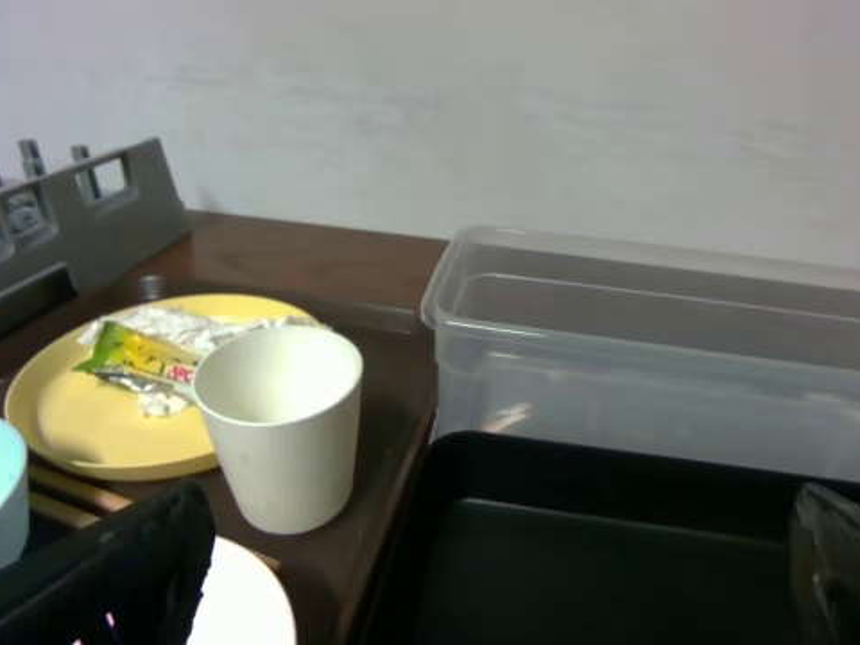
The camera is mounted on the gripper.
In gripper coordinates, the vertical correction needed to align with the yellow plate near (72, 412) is 0.124 m down.
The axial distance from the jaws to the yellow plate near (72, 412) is 0.219 m.
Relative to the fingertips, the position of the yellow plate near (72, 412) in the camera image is higher.
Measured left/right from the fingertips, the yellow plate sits 0.254 m to the left.
